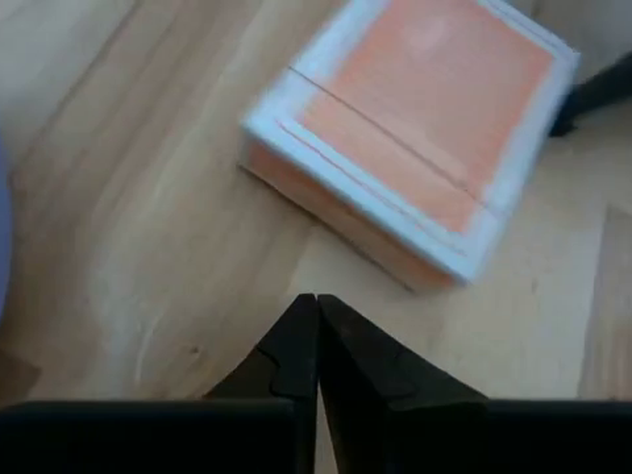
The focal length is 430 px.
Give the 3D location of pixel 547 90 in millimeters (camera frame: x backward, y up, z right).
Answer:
(-131, 43, 68)

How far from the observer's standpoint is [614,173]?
0.15 m

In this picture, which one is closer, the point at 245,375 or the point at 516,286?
the point at 245,375

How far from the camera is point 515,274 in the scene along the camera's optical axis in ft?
0.42

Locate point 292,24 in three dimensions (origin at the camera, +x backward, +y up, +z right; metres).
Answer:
(-0.136, 0.068, -0.008)

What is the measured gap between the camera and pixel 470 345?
0.389 ft

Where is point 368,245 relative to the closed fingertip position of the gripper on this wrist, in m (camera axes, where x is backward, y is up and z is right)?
(-0.005, 0.018, 0.013)

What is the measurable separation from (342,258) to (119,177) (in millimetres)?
63

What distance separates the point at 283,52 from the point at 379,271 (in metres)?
0.07

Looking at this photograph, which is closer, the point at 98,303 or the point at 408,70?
the point at 98,303

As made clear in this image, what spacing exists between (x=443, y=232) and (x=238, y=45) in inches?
3.22

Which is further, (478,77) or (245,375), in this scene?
(478,77)

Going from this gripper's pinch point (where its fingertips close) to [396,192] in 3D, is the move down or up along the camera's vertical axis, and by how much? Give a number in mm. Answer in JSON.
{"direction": "up", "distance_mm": 31}

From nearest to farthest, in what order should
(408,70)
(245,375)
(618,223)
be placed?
(245,375) → (408,70) → (618,223)

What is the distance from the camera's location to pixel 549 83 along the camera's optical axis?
13.2 cm

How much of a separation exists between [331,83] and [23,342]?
9.8cm

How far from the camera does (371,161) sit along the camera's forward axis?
108mm

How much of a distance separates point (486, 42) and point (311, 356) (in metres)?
0.11

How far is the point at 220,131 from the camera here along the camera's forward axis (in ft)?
0.39

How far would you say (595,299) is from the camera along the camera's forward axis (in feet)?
0.44

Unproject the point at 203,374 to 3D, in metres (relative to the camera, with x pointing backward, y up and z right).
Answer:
(-0.098, -0.032, -0.027)

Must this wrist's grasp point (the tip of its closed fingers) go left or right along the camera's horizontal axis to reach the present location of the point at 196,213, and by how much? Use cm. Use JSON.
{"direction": "left", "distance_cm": 3.2}

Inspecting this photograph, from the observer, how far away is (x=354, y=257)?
118 millimetres

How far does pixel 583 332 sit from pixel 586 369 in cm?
1.0

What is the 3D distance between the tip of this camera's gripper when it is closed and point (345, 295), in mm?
9

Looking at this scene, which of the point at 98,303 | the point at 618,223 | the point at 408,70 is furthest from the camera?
the point at 618,223

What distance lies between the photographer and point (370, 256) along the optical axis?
11.8cm
